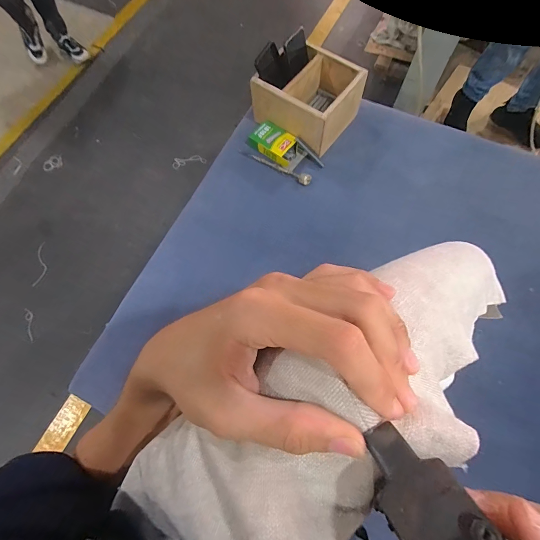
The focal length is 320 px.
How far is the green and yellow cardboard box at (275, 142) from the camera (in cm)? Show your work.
Endpoints: (248, 135), (297, 165)
Real span ≈ 14.8 cm
Apparent span = √((297 − 248)² + (165 − 135)²) = 57 px
Depth = focal length × real span / apparent span = 320 × 14.8 / 57 = 83.1 cm
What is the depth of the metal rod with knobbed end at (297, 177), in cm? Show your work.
Endpoints: (241, 152), (310, 182)
Real span ≈ 19.6 cm
Apparent span = √((310 − 241)² + (182 − 152)²) = 75 px
Depth = focal length × real span / apparent span = 320 × 19.6 / 75 = 83.6 cm
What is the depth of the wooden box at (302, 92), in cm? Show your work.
Endpoints: (253, 75), (347, 126)
Real span ≈ 27.6 cm
Apparent span = √((347 − 253)² + (126 − 75)²) = 107 px
Depth = focal length × real span / apparent span = 320 × 27.6 / 107 = 82.5 cm
